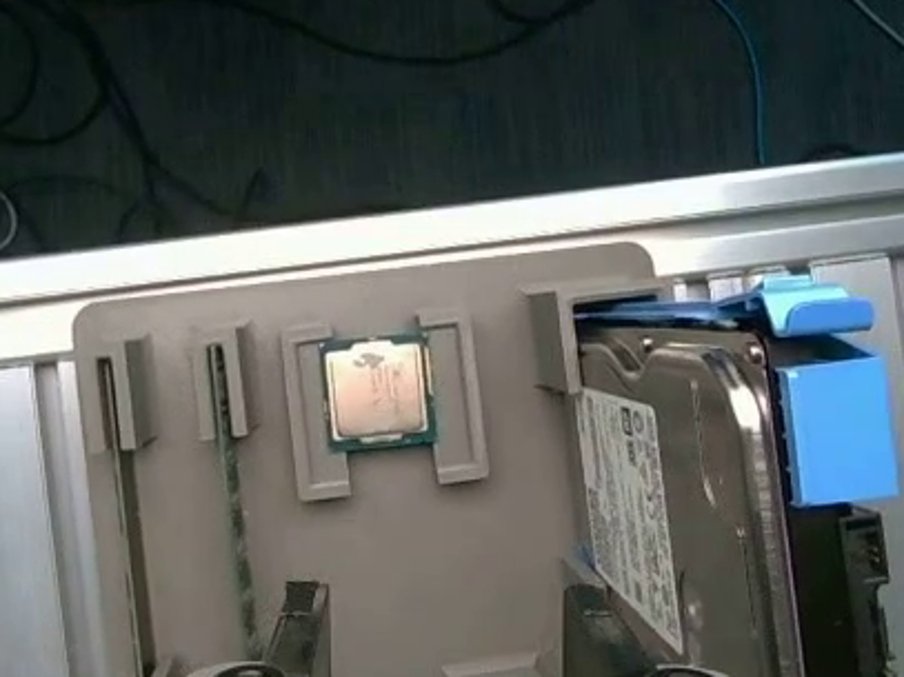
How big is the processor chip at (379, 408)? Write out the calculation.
Real size ≈ 3.7 cm
Endpoints: (374, 339), (383, 448)
Size in the image = √((383 − 374)² + (448 − 339)²) = 109 px
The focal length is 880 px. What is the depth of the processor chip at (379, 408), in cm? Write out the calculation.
Distance from the camera = focal length × real size ÷ size in the image = 880 × 3.7 ÷ 109 = 29.9 cm
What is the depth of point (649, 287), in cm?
27.8
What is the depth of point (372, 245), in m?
0.318
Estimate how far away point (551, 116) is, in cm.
113.9
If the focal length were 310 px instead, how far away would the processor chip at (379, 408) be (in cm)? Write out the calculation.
Distance from the camera = focal length × real size ÷ size in the image = 310 × 3.7 ÷ 109 = 10.5 cm
